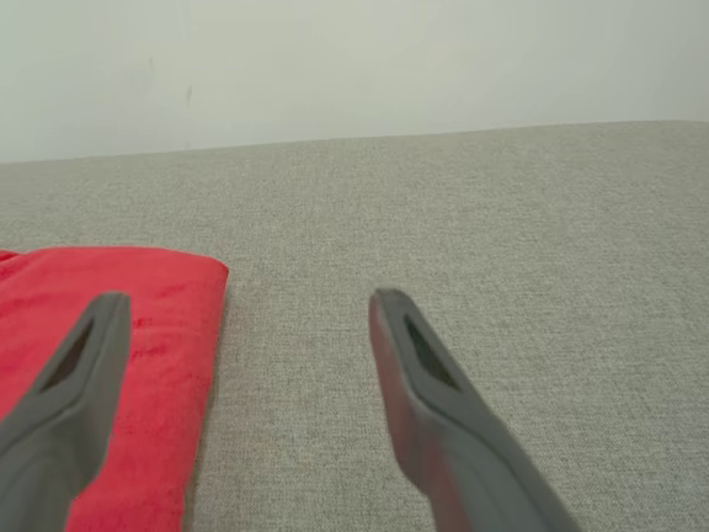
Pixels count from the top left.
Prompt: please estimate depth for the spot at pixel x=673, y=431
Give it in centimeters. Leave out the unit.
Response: 23.2

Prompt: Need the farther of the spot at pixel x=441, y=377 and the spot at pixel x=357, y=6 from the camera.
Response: spot at pixel x=357, y=6

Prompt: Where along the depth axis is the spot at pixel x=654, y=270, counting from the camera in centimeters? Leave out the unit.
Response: 31.2

